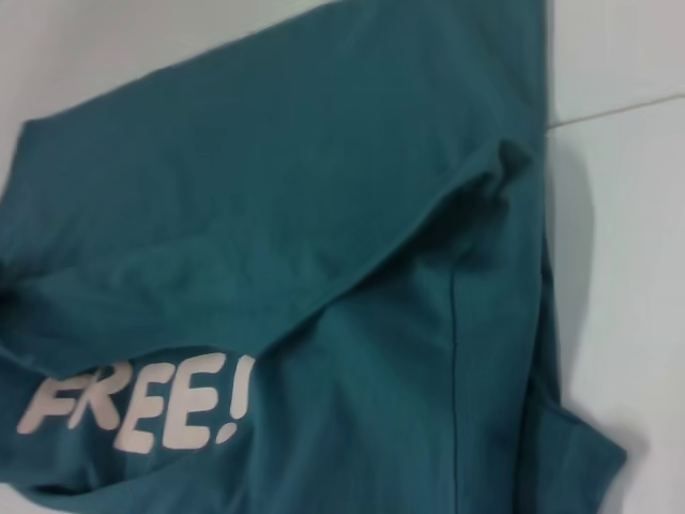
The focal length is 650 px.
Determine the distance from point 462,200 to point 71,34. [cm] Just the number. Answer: 64.9
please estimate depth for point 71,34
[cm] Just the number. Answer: 78.3
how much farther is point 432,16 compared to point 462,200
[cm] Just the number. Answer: 12.5
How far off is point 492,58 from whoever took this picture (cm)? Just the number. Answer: 39.7
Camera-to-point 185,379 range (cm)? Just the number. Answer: 38.5
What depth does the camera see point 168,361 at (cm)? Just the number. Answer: 40.2
